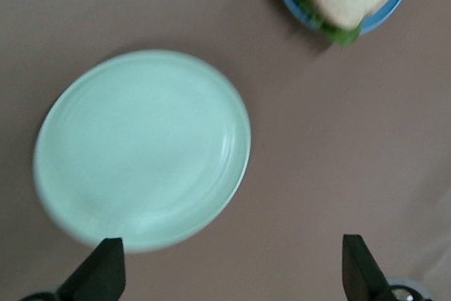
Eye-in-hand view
Does the mint-green plate fit in 40 cm of space side to side? Answer in JSON.

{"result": true}

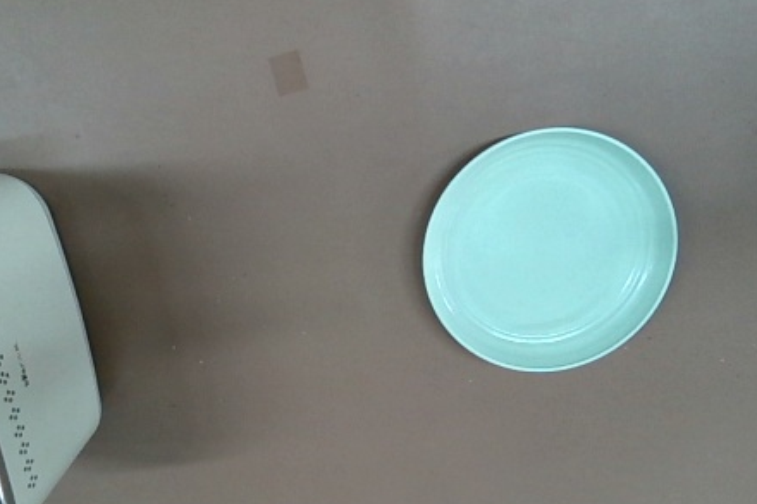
Does the pale mint-green plate fit in 35 cm of space side to side? Answer in JSON.

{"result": true}

